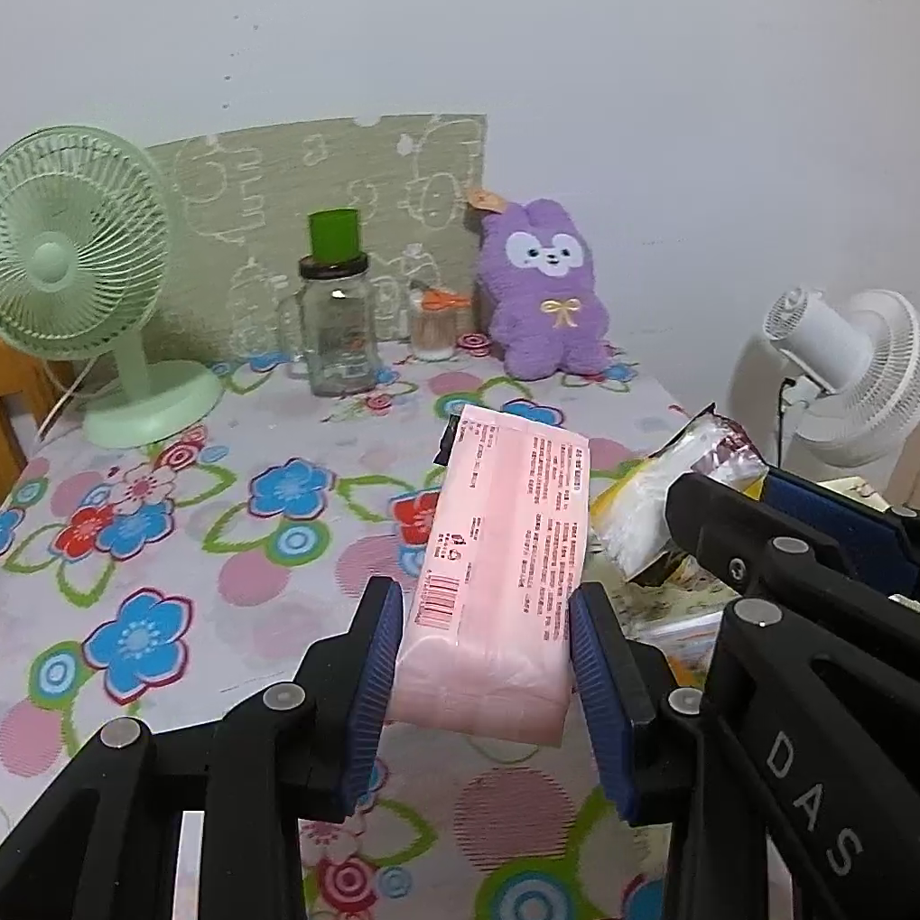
<question>Which direction, right or left, in the image should the green desk fan be carried to place it onto the purple plush rabbit?</question>
<answer>right</answer>
<question>Passing an item from the spot of the pink tissue pack to the spot of the green lid, which image direction does it move: right or left?</question>
<answer>left</answer>
<question>For a vector drawn from the purple plush rabbit to the green lid in image coordinates, does its horizontal component point right or left?</question>
<answer>left</answer>
<question>If this picture were rotated 90 degrees clockwise, which of the purple plush rabbit or the pink tissue pack would be further left?</question>
<answer>the pink tissue pack</answer>
<question>To tow the green desk fan further from the centre of the photo, which side of it should the rope be tied to, right or left?</question>
<answer>left</answer>
<question>In a NumPy image array indexed as img[row, col] with row 0 at the top, is the row index of the pink tissue pack smaller than that of the purple plush rabbit?</question>
<answer>no</answer>
